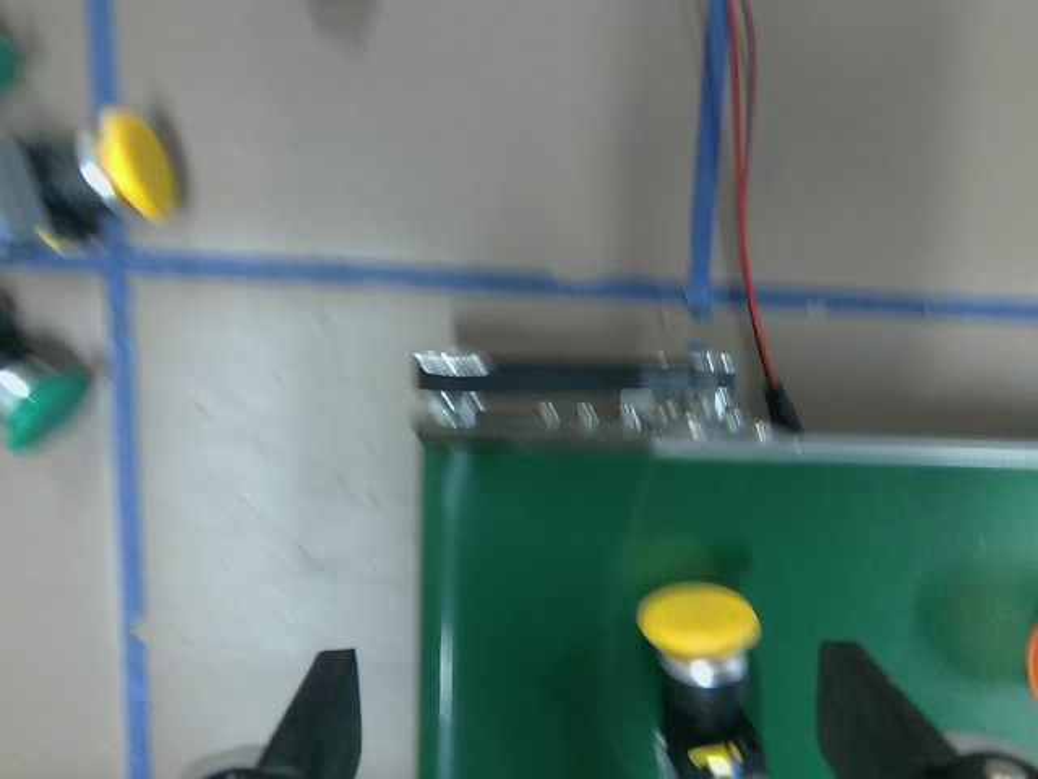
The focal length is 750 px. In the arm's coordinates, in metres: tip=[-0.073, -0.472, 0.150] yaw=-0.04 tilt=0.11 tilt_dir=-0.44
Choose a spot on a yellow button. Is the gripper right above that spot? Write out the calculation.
Yellow button: pixel (693, 620)
Going straight down, the gripper lands at: (531, 513)
Offset right in the image ≈ 0.057 m
Offset up in the image ≈ -0.041 m
Image right, in the arm's axes = (cos(yaw), sin(yaw)) = (cos(-0.04), sin(-0.04)) = (0.999, -0.040)
Image up, in the arm's axes = (-sin(yaw), cos(yaw)) = (0.040, 0.999)
Move = offset right · image right + offset up · image up = 0.057 · (0.999, -0.040) + (-0.041) · (0.040, 0.999) = (0.055, -0.043) m
Target = tip + move = (-0.073, -0.472) + (0.055, -0.043) = (-0.018, -0.515) m
Length of the move = √(0.055² + (-0.043)²) = 0.070 m
Lined up (within 0.02 m)? 0.070 ≥ 0.02, so no
